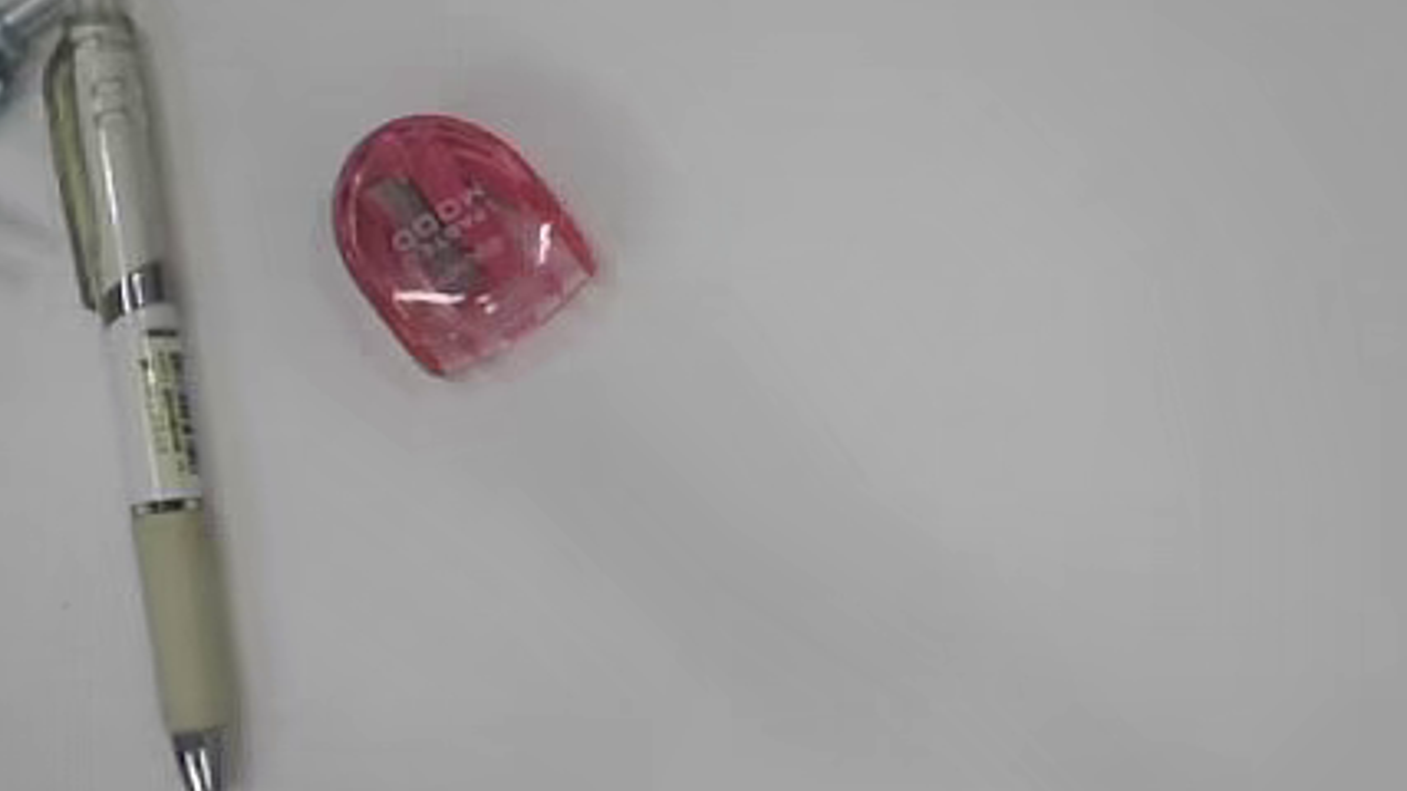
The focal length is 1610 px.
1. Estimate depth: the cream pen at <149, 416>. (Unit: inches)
10.9 inches
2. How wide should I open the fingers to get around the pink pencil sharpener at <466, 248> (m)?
0.036 meters
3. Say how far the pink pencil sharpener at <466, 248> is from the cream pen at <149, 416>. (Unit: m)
0.060 meters
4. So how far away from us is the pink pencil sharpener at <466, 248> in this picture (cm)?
28.3 centimeters
